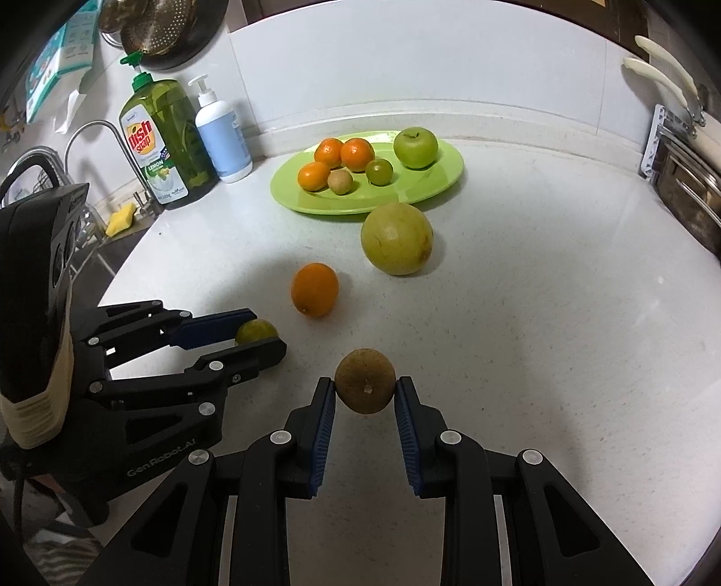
- What is the distance between the camera and the spot at pixel 339,301?
(A) 34 cm
(B) 19 cm
- B
- Need depth of the spot at pixel 472,249 from the camera.
(A) 79 cm
(B) 21 cm
(C) 40 cm
(D) 155 cm
- B
- I'd like the distance from the camera to the spot at pixel 385,161.
(A) 76 cm
(B) 26 cm
(C) 44 cm
- B
